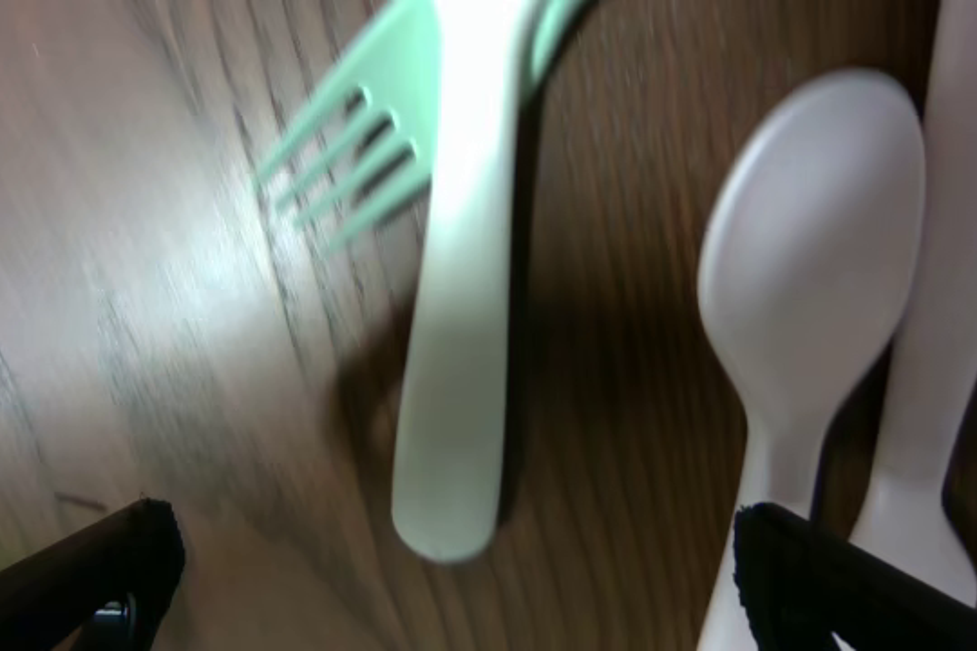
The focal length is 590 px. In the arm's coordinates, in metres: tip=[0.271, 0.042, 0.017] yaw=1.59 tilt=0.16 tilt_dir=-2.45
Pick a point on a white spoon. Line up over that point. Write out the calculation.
White spoon: pixel (806, 235)
Spot straight below the gripper: (456, 459)
Offset right in the picture ≈ 0.058 m
Offset up in the picture ≈ 0.046 m
Picture right, in the arm's axes = (cos(yaw), sin(yaw)) = (cos(1.59), sin(1.59)) = (-0.019, 1.000)
Picture up, in the arm's axes = (-sin(yaw), cos(yaw)) = (-1.000, -0.019)
Move = offset right · picture right + offset up · picture up = 0.058 · (-0.019, 1.000) + 0.046 · (-1.000, -0.019) = (-0.047, 0.057) m
Goal = tip + move = (0.271, 0.042) + (-0.047, 0.057) = (0.224, 0.099) m
Distance to move = √((-0.047)² + 0.057²) = 0.074 m
Lined up to begin with (within 0.02 m)? 0.074 ≥ 0.02, so no
